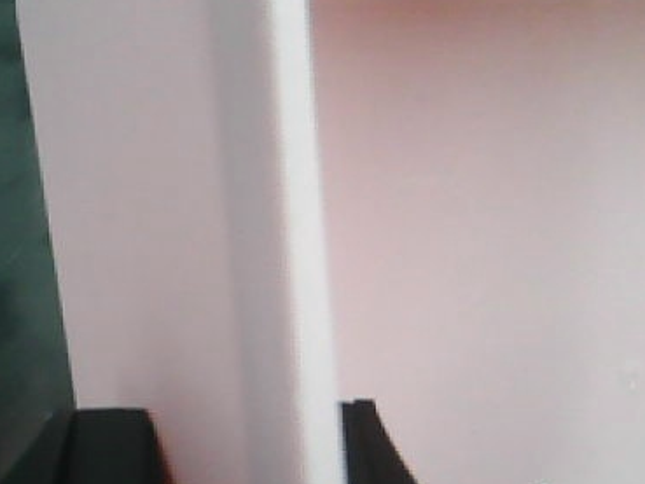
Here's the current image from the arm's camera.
The depth of point (247,320) is 8.7 centimeters.
The segment joining point (401,474) and the pale wall @ (200,179) has a length of 3.9 centimeters.
Compared with point (401,474), point (441,425) is farther from the lens by 13.0 centimeters.
